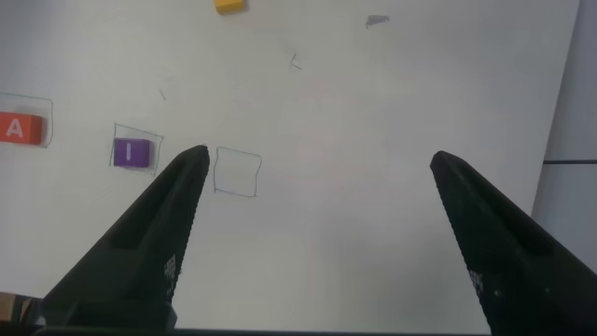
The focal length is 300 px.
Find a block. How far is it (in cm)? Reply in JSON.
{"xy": [20, 125], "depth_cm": 30.0}
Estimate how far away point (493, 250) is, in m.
0.083
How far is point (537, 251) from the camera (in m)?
0.076
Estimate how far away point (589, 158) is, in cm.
33.5
